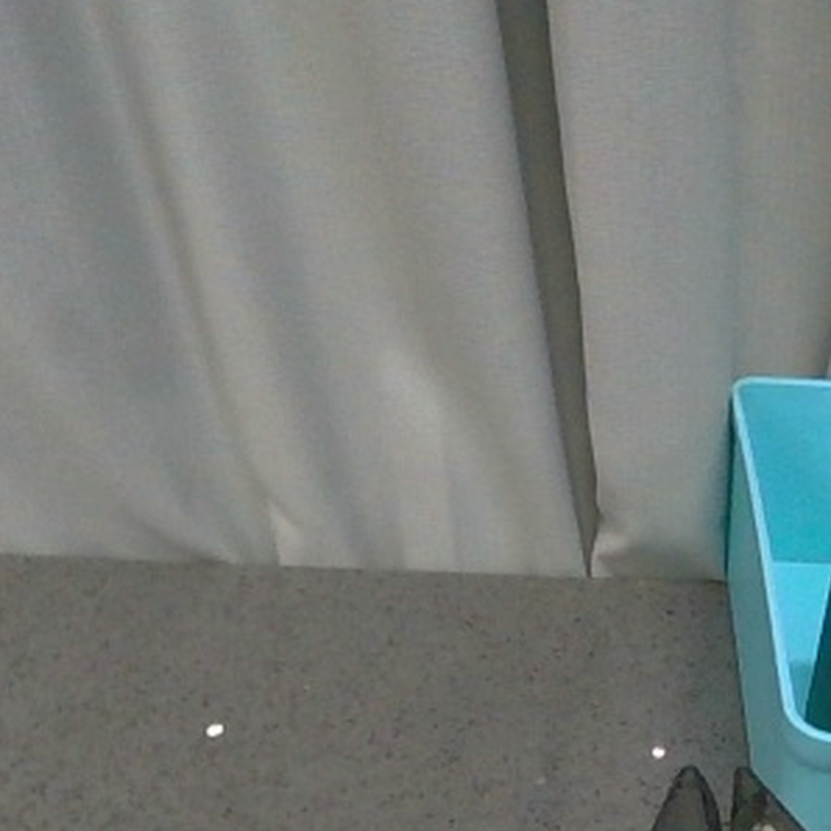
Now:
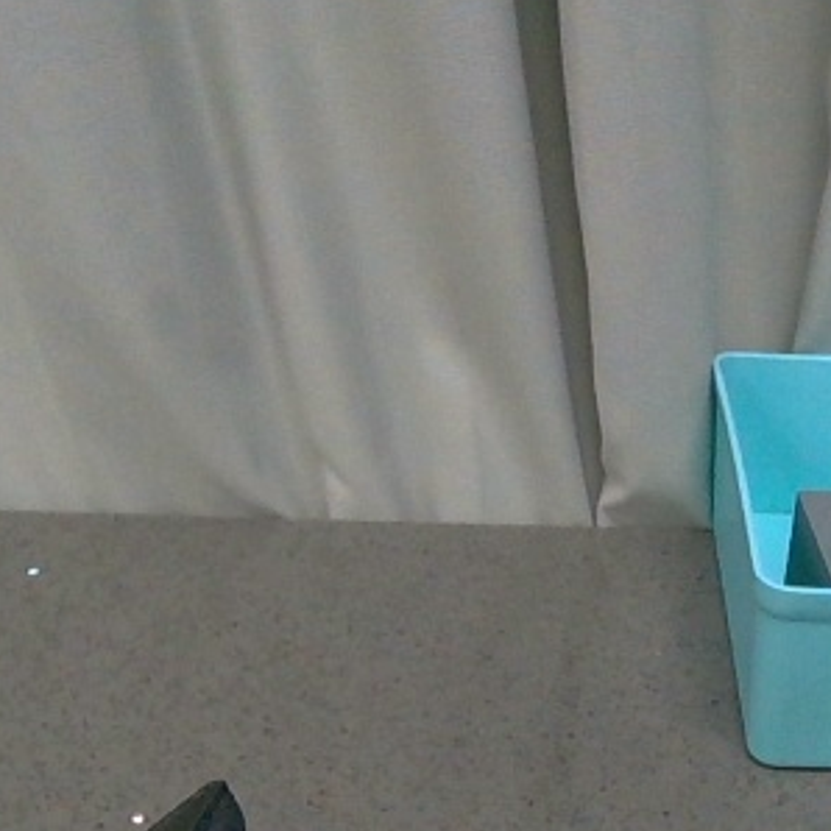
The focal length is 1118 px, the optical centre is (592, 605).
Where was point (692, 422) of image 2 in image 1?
[706, 458]
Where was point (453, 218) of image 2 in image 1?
[414, 218]
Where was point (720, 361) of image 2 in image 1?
[740, 388]
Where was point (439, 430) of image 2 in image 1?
[404, 465]
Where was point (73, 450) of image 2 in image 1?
out of view
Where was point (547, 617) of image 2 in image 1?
[529, 701]
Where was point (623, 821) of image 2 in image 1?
out of view
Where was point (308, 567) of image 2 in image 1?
[247, 629]
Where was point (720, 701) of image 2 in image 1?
hidden
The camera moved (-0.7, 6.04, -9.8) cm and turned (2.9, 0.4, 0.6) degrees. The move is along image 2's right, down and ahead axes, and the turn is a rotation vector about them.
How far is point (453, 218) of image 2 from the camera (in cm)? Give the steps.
Match in image 1: (414, 218)
Lens distortion: small
With the camera's turn undone = (414, 218) rotated by (-2.9, -0.4, -0.6) degrees = (405, 282)
Disparity in y = 282 − 218 = 64 px
Pixels from centre = 282 − 605 = -323 px
Depth = (focal length × move down − pixels from centre × move ahead) ÷ disparity = (1118 × 6.04 − (-323) × (-9.8)) ÷ 64 = (6752.72 − 3165.4) ÷ 64 = 3587.32 ÷ 64 = 56.1 cm
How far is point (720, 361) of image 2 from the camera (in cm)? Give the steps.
Match in image 1: (740, 388)
Lens distortion: small
With the camera's turn undone = (740, 388) rotated by (-2.9, -0.4, -0.6) degrees = (729, 445)
Disparity in y = 445 − 361 = 84 px
Pixels from centre = 445 − 605 = -160 px
Depth = (focal length × move down − pixels from centre × move ahead) ÷ disparity = (1118 × 6.04 − (-160) × (-9.8)) ÷ 84 = (6752.72 − 1568) ÷ 84 = 5184.72 ÷ 84 = 61.7 cm
